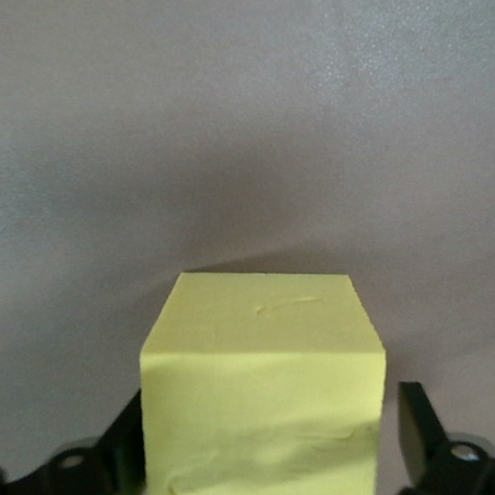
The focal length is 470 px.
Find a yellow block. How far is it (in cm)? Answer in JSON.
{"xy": [263, 364], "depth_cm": 11.3}
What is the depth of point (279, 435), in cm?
11.9
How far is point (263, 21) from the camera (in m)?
0.152
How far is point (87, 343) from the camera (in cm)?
17.3
